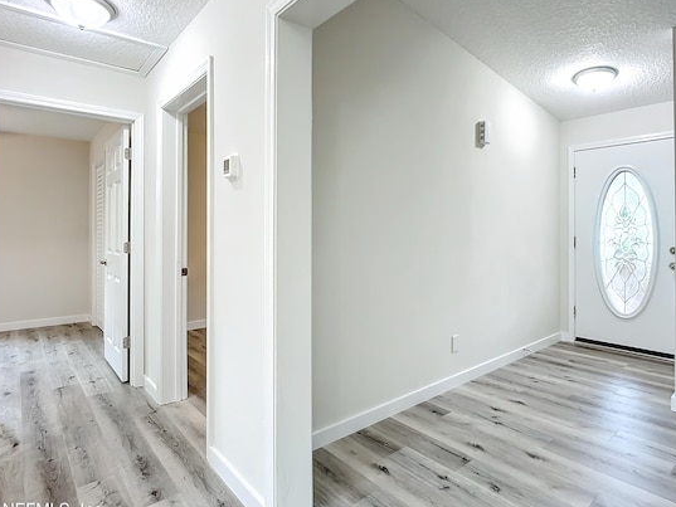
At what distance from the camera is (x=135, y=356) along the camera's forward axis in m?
3.14

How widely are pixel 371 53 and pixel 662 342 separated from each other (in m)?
3.79

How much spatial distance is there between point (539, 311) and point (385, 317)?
2.26m

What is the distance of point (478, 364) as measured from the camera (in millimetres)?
3288

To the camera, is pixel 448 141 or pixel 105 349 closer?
pixel 448 141

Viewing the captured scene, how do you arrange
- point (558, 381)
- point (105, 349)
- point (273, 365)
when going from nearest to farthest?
point (273, 365) < point (558, 381) < point (105, 349)

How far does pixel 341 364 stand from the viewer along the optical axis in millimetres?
2353

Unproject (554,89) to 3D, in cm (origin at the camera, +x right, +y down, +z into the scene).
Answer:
(201, -152, 357)

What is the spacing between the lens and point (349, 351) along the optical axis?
239 centimetres

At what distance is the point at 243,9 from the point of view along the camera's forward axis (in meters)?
1.82

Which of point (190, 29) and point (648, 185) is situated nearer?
point (190, 29)

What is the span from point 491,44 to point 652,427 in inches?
111

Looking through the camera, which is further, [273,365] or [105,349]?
[105,349]

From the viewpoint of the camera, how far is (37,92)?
2.70 meters

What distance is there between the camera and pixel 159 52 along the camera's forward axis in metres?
2.68

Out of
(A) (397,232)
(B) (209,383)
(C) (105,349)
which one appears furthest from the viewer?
(C) (105,349)

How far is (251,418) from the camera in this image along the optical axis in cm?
182

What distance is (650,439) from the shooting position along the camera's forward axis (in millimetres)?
2318

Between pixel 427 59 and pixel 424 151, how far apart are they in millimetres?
653

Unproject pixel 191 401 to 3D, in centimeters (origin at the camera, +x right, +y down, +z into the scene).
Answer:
(-103, 105, 291)

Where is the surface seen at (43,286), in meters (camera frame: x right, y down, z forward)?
(-3.78, 0.41, 5.26)

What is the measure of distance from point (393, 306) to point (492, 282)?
4.07 ft

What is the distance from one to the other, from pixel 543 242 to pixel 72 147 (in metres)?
5.96
